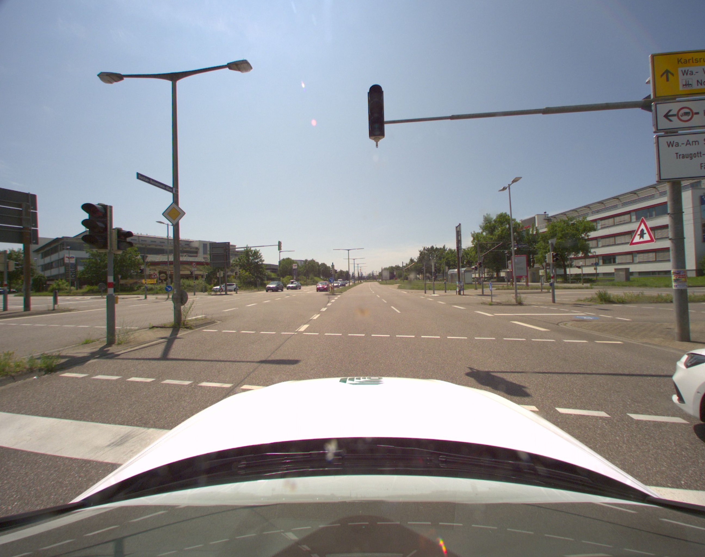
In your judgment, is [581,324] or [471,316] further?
[471,316]

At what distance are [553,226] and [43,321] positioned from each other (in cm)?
5567

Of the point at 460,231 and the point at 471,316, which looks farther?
the point at 460,231

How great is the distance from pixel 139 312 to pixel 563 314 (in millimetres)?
19905

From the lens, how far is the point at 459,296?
23.5 metres

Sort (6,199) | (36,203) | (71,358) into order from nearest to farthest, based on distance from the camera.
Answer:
(71,358), (6,199), (36,203)

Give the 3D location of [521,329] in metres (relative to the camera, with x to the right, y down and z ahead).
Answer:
(4.95, 1.56, 7.98)

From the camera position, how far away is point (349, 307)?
15.2m

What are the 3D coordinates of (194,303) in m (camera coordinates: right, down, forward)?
(-5.83, 0.93, 9.41)

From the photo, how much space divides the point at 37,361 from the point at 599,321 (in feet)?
47.7

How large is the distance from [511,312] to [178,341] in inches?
493

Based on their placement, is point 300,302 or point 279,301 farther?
point 279,301

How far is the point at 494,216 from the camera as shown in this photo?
61855 millimetres

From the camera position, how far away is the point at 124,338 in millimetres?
6828

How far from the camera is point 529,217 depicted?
216 feet

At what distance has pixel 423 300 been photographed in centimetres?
1931

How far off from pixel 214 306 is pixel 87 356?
11443mm

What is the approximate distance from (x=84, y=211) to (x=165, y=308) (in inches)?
448

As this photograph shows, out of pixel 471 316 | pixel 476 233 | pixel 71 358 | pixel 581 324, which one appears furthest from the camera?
pixel 476 233

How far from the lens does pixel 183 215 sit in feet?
30.3

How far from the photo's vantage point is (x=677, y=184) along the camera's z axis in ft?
20.4

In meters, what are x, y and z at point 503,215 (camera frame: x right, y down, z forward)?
(31.74, -13.25, 57.44)

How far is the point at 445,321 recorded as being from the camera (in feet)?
31.0
